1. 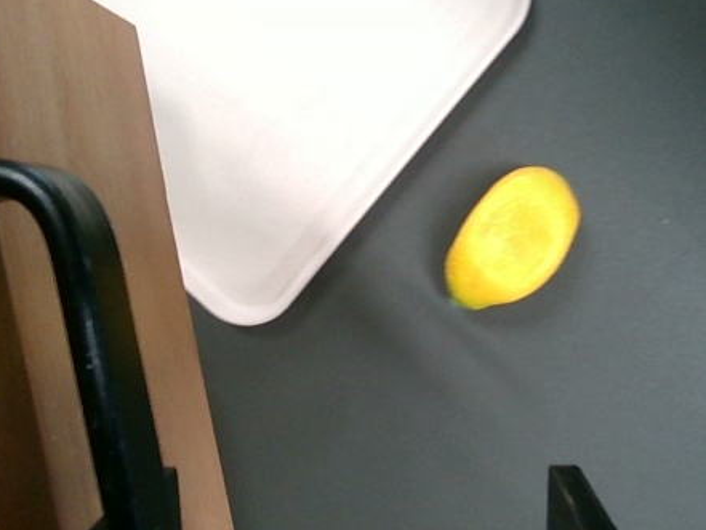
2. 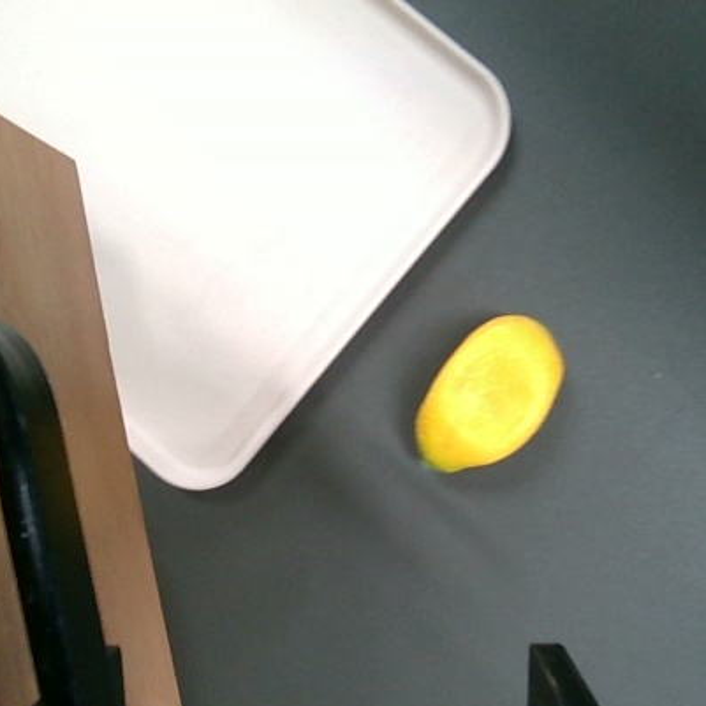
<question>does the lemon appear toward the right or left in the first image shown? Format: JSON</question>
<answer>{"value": "right"}</answer>
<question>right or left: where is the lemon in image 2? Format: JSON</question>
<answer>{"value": "right"}</answer>
